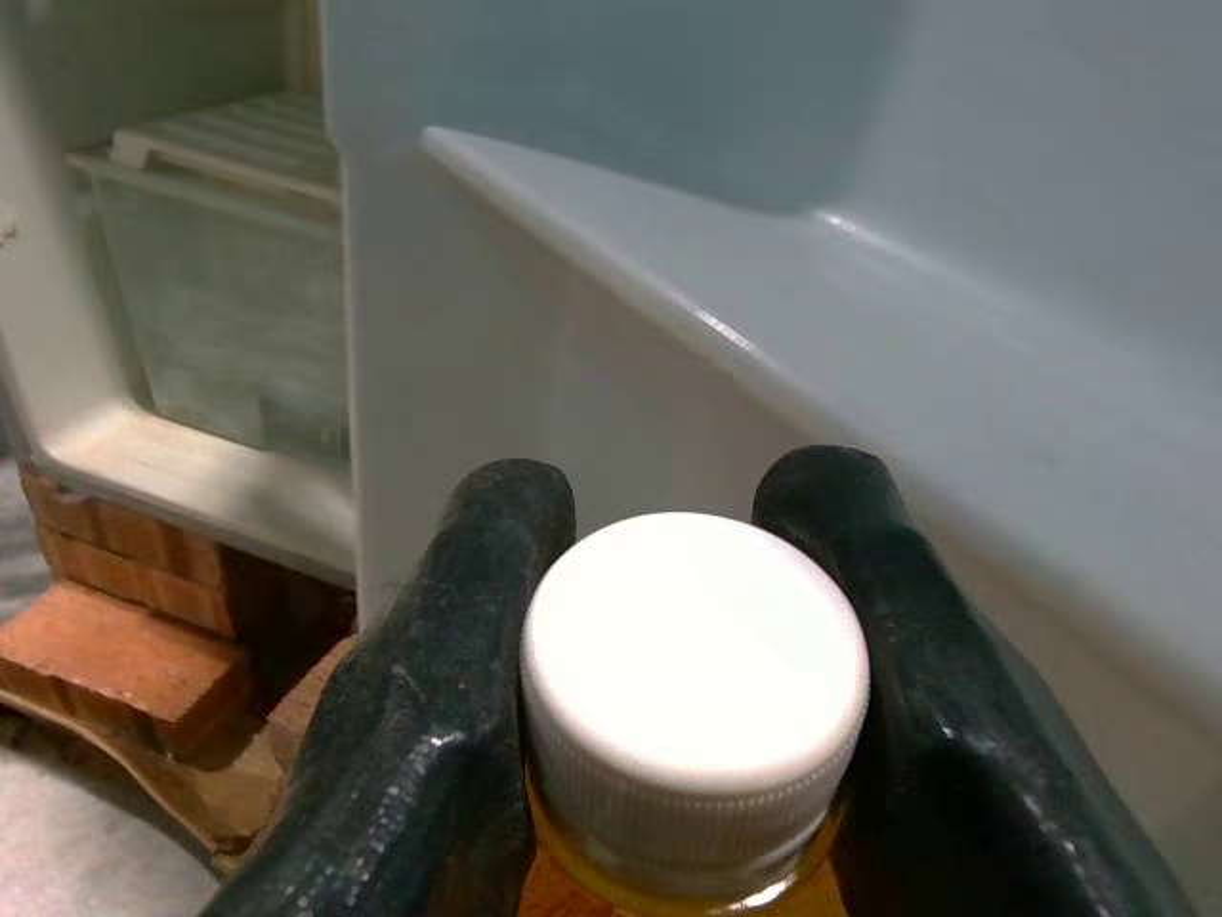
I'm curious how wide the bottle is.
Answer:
27 mm
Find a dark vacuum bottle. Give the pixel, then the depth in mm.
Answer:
I can't spot any dark vacuum bottle.
